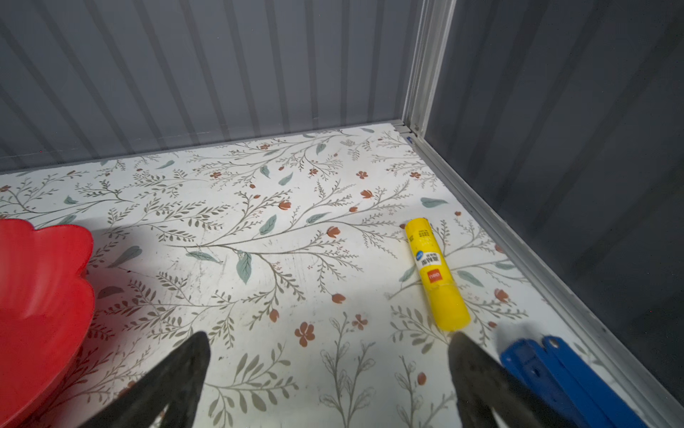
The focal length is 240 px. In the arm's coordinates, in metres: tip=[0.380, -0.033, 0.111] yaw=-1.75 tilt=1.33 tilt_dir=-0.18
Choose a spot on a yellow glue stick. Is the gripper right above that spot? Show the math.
Yellow glue stick: pixel (450, 311)
Spot straight below the gripper: (330, 412)
Gap right in the picture ≈ 0.093 m
Gap up in the picture ≈ 0.051 m
Picture right, in the arm's axes = (cos(yaw), sin(yaw)) = (cos(-1.75), sin(-1.75)) = (-0.178, -0.984)
Picture up, in the arm's axes = (-sin(yaw), cos(yaw)) = (0.984, -0.178)
Move = gap right · picture right + gap up · picture up = 0.093 · (-0.178, -0.984) + 0.051 · (0.984, -0.178) = (0.034, -0.101) m
Goal = tip + move = (0.380, -0.033) + (0.034, -0.101) = (0.414, -0.134) m
Distance to move = √(0.034² + (-0.101)²) = 0.107 m
Lined up (within 0.02 m)? 0.107 ≥ 0.02, so no
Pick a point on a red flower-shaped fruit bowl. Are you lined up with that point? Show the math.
Red flower-shaped fruit bowl: pixel (46, 293)
Spot straight below the gripper: (330, 412)
Gap right in the picture ≈ -0.247 m
Gap up in the picture ≈ 0.077 m
Picture right, in the arm's axes = (cos(yaw), sin(yaw)) = (cos(-1.75), sin(-1.75)) = (-0.178, -0.984)
Picture up, in the arm's axes = (-sin(yaw), cos(yaw)) = (0.984, -0.178)
Move = gap right · picture right + gap up · picture up = -0.247 · (-0.178, -0.984) + 0.077 · (0.984, -0.178) = (0.120, 0.229) m
Goal = tip + move = (0.380, -0.033) + (0.120, 0.229) = (0.500, 0.196) m
Distance to move = √(0.120² + 0.229²) = 0.259 m
Lined up (within 0.02 m)? 0.259 ≥ 0.02, so no
